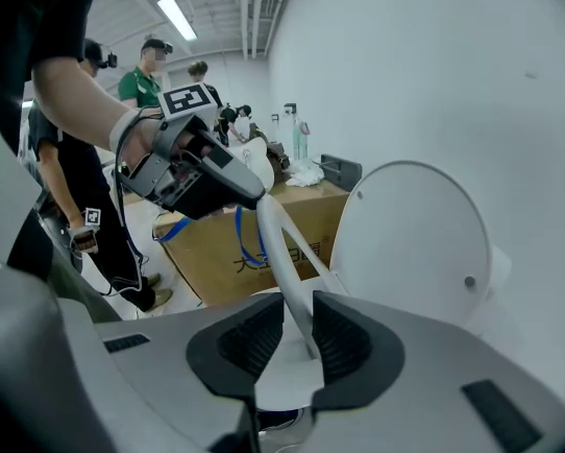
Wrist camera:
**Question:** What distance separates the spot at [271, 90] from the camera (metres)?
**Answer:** about 2.392 m

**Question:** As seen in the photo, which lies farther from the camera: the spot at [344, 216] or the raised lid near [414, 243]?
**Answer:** the spot at [344, 216]

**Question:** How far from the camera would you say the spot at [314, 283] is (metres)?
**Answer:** about 0.508 m

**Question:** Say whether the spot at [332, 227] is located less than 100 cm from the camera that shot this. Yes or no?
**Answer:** yes

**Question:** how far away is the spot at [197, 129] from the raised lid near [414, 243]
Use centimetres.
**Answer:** about 36.1 cm

